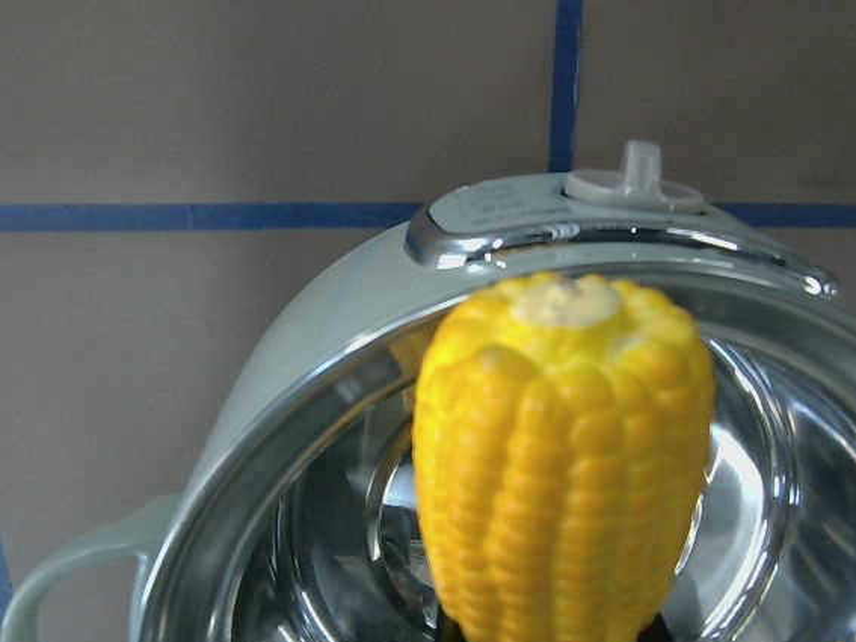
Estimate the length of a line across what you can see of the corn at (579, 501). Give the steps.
Real size ≈ 4.7 cm
Opposite edges: (416, 491), (694, 509)
Apparent size = √((694 - 416)² + (509 - 491)²) = 279 px
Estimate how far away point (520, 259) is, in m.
0.16
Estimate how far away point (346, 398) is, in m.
0.16
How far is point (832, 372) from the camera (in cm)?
17.4
